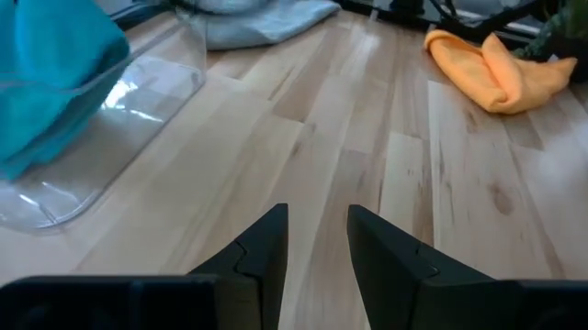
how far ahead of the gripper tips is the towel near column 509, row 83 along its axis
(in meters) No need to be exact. 0.29
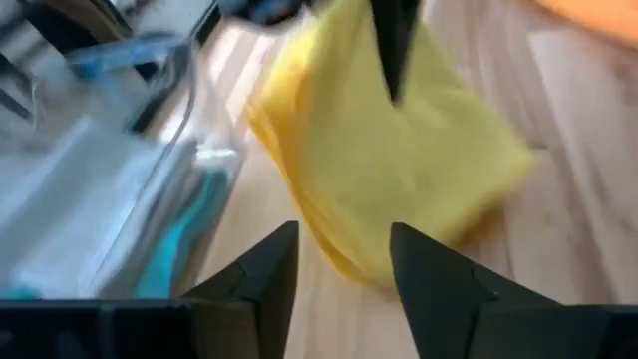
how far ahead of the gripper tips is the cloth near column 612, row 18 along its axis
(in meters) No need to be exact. 0.19
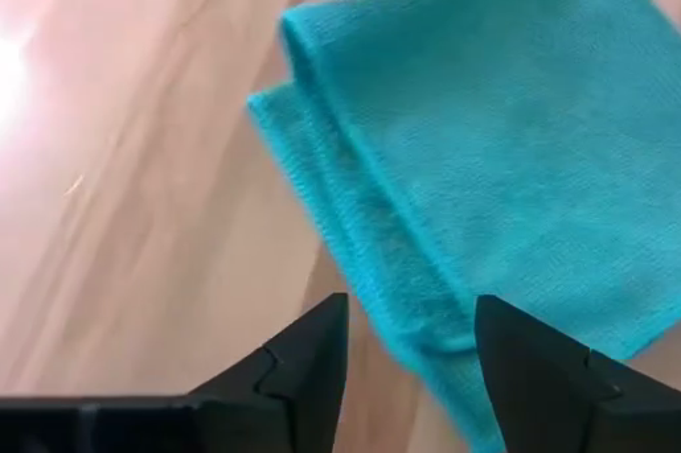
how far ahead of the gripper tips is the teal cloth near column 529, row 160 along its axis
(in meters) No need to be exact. 0.06
